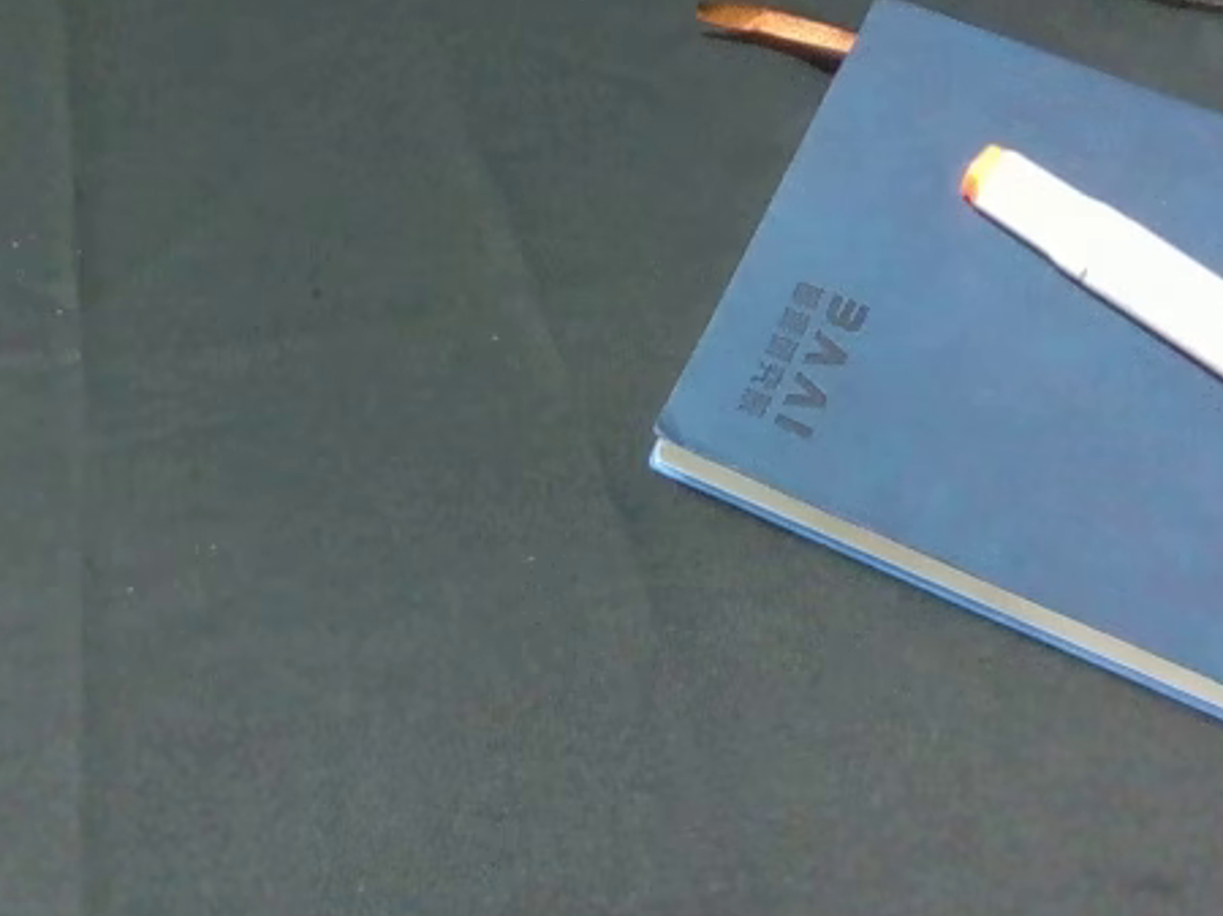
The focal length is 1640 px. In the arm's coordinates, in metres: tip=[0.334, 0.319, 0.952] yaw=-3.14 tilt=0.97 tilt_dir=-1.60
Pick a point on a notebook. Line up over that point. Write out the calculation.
Notebook: at (968, 438)
Going straight down, the gripper lands: below the picture
Gap right in the picture ≈ 0.116 m
Gap up in the picture ≈ 0.139 m
Picture right, in the arm's axes = (cos(yaw), sin(yaw)) = (cos(-3.14), sin(-3.14)) = (-1.000, -0.002)
Picture up, in the arm's axes = (-sin(yaw), cos(yaw)) = (0.002, -1.000)
Move = gap right × picture right + gap up × picture up = 0.116 × (-1.000, -0.002) + 0.139 × (0.002, -1.000) = (-0.116, -0.139) m
New position = tip + move = (0.334, 0.319) + (-0.116, -0.139) = (0.218, 0.180) m
Distance to move = √((-0.116)² + (-0.139)²) = 0.181 m
Already lined up (within 0.02 m)? 0.181 ≥ 0.02, so no
